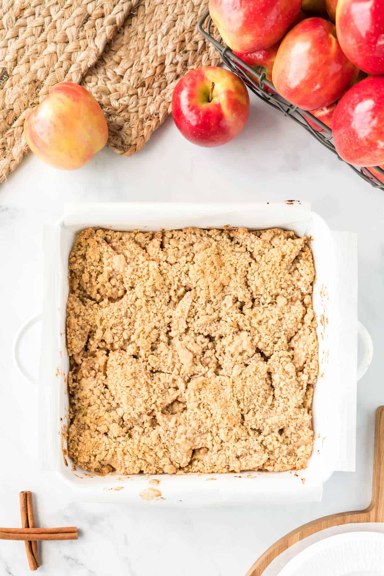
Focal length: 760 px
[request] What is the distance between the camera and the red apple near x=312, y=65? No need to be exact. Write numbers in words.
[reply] Fifty-nine centimetres
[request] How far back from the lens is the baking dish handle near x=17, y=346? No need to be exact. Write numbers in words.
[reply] Seventy-three centimetres
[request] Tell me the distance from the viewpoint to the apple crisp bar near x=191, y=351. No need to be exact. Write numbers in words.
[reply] Sixty-nine centimetres
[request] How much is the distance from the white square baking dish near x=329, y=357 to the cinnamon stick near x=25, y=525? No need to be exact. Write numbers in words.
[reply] Thirty-three centimetres
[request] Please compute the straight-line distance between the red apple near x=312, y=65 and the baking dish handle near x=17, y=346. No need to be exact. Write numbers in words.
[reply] Thirty-seven centimetres
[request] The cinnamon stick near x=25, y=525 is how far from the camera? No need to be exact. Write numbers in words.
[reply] Seventy-three centimetres
